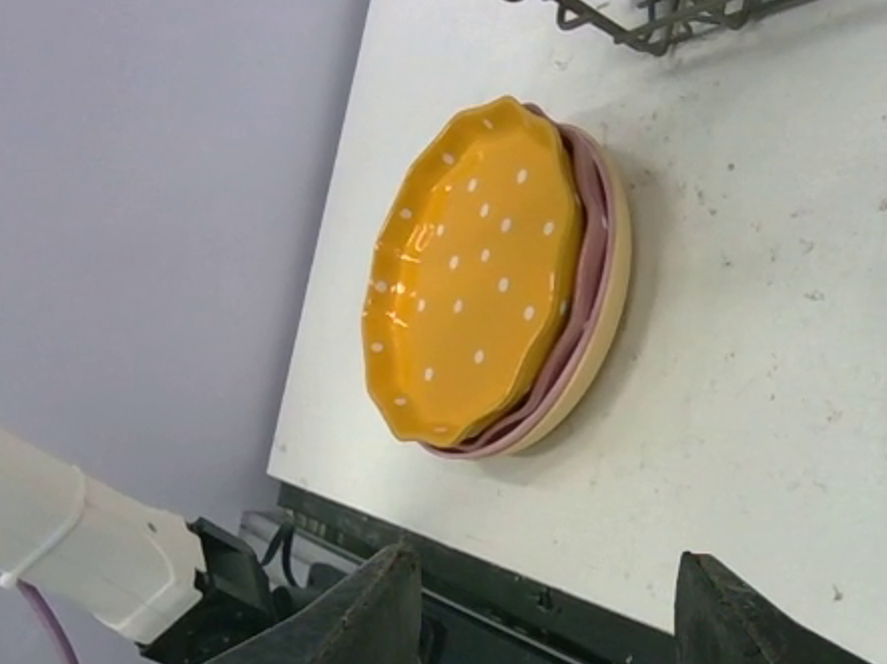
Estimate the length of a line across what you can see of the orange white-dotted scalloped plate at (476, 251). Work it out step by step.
Real span ≈ 19.3 cm
Edge pixels: (441, 447), (504, 99)
Span in the image = √((504 - 441)² + (447 - 99)²) = 354 px
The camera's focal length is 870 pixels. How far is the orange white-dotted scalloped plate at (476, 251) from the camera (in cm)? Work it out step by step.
Distance = focal length · real span / span in the image = 870 · 19.3 / 354 = 47.4 cm
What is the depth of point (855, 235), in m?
0.355
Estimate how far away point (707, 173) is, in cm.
43.0
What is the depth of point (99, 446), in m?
0.762
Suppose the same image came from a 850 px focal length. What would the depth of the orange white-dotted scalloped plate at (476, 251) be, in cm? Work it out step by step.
Distance = focal length · real span / span in the image = 850 · 19.3 / 354 = 46.3 cm
